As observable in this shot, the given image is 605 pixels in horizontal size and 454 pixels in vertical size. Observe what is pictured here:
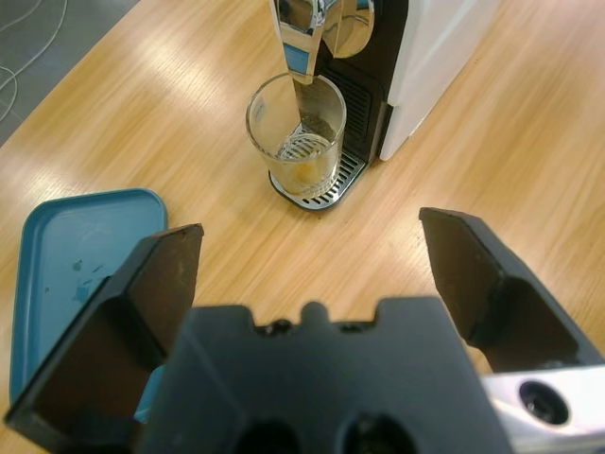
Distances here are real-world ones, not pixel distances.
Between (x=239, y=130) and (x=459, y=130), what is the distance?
246 millimetres

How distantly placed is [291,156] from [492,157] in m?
0.21

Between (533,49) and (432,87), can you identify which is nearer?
(432,87)

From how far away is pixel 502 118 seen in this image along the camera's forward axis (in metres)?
0.30

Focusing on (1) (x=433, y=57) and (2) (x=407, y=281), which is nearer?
(1) (x=433, y=57)

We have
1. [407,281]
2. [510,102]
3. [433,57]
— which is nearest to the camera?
[433,57]

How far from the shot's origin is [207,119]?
1.093 feet

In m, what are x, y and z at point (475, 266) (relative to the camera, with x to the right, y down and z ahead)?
(0.049, 0.006, 0.083)

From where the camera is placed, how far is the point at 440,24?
162mm

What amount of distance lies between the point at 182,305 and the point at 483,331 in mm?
96

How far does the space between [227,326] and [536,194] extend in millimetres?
342

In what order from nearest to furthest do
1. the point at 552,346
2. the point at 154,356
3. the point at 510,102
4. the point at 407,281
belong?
the point at 552,346, the point at 154,356, the point at 407,281, the point at 510,102

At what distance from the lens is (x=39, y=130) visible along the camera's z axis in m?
0.35

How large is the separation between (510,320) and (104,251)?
0.36m

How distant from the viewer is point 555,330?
0.202 ft

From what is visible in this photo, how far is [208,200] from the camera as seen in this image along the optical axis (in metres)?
0.31

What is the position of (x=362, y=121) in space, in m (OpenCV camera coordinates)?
(0.043, -0.100, 0.227)

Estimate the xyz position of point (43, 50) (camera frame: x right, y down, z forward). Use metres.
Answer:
(-1.389, -1.017, 1.393)

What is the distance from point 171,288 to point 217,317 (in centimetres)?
4.5

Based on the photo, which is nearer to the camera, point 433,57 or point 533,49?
point 433,57

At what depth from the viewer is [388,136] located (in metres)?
0.25

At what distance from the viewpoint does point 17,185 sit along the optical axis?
0.34m

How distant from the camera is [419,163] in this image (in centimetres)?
30.0
